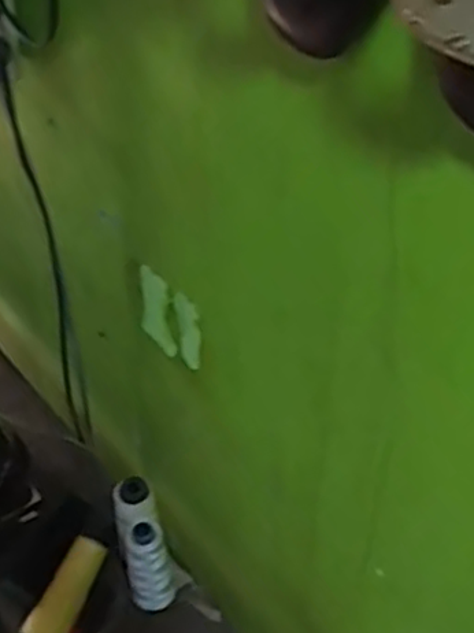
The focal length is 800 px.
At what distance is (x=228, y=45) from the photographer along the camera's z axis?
485 millimetres

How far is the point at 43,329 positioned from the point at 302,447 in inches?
24.22

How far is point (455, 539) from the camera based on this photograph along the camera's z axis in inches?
19.53

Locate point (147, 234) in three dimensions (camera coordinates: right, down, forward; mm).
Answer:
(-76, -67, 681)

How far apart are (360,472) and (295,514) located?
15.1 centimetres

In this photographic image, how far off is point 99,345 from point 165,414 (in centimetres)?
11.4

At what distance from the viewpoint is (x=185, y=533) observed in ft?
3.01

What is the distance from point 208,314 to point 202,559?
0.38 m

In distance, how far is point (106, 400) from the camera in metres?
0.92

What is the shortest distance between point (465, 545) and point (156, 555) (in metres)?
0.35

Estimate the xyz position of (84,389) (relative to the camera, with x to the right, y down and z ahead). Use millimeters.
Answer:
(-181, 87, 938)

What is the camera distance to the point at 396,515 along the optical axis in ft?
1.80

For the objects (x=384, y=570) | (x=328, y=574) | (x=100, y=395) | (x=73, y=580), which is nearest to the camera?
(x=384, y=570)

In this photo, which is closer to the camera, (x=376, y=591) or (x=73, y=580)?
(x=376, y=591)

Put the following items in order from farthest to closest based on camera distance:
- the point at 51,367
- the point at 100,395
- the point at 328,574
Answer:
the point at 51,367 → the point at 100,395 → the point at 328,574

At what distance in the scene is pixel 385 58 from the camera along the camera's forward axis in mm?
380

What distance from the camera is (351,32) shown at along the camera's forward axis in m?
0.38

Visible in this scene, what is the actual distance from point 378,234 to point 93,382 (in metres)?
0.54

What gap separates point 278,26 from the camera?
408 mm

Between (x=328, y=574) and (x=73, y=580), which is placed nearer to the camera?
(x=328, y=574)

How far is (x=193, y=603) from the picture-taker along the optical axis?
0.81 m

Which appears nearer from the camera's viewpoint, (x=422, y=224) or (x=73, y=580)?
(x=422, y=224)

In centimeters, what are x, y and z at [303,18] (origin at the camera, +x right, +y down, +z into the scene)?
(2.9, -13.4, 38.3)
